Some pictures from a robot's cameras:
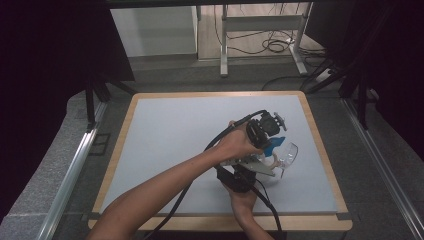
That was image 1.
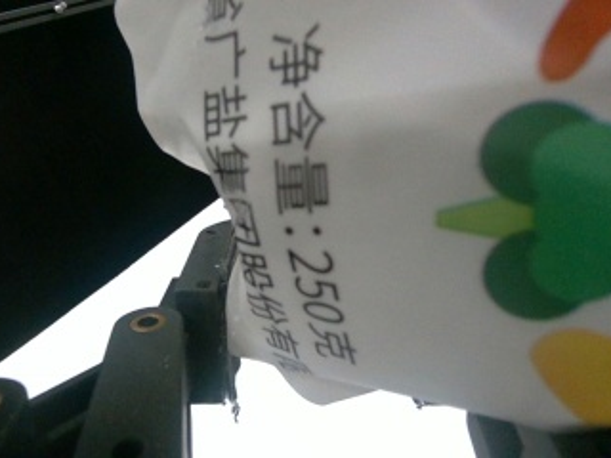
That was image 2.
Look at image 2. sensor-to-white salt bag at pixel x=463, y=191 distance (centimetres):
5.4
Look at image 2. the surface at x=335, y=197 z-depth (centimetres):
6.0
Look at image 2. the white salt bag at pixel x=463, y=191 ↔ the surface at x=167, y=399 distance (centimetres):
5.1
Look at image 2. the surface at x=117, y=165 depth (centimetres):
95.9
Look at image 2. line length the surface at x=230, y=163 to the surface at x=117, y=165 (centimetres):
100.5
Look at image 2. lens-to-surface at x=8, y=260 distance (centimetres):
82.4
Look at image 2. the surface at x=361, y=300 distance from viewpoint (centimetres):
6.4
